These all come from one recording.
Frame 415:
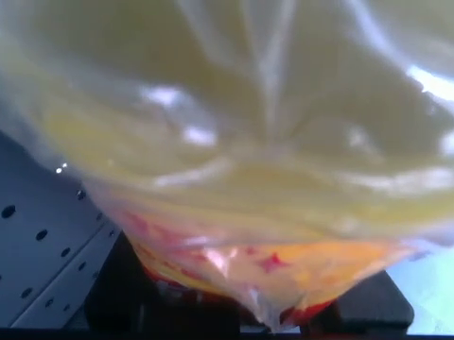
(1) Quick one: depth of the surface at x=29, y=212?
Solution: About 4.7 inches from the camera.
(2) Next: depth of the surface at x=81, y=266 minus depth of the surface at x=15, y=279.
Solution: 1.6 inches.
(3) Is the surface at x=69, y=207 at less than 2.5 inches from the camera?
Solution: No.
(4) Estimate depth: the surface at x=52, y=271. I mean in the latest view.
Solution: That's 5.9 inches.
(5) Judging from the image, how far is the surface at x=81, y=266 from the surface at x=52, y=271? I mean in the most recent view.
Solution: Estimated: 0.9 inches.
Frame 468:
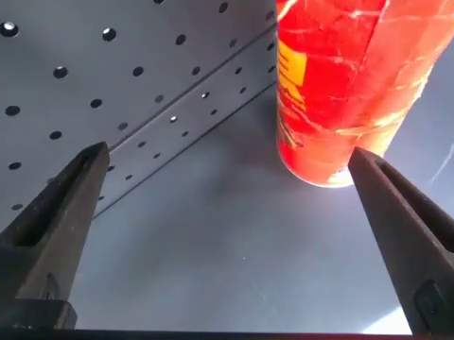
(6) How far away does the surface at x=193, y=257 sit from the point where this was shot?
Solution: Looks like 8.0 inches.
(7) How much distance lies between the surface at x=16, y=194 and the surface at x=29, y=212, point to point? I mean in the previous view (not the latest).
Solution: About 0.5 inches.
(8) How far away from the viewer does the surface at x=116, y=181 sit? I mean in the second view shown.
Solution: 7.9 inches, roughly.
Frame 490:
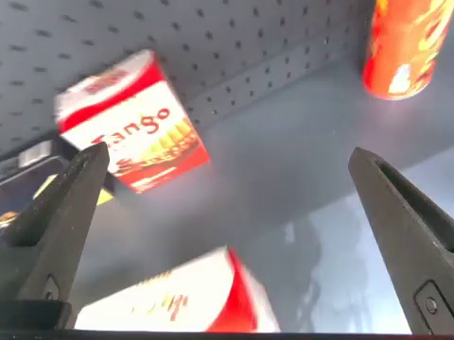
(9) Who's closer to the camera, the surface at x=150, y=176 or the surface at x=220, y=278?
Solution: The surface at x=220, y=278 is nearer.
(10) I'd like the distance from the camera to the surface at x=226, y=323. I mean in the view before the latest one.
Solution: That's 7.5 inches.
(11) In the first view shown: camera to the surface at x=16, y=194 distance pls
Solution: Estimated at 4.4 inches.
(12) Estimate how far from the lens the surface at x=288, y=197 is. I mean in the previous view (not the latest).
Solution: That's 8.2 inches.
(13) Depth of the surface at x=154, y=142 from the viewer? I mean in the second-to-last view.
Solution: The surface at x=154, y=142 sits about 7.6 inches away.
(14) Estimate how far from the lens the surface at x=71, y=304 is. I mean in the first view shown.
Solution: Its depth is about 7.1 inches.
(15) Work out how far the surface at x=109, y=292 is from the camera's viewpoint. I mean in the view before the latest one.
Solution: 8.0 inches, roughly.
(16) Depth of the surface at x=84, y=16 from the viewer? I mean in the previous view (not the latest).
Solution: I'd say 4.3 inches.
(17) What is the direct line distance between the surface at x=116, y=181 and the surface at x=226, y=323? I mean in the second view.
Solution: I'd say 4.4 inches.
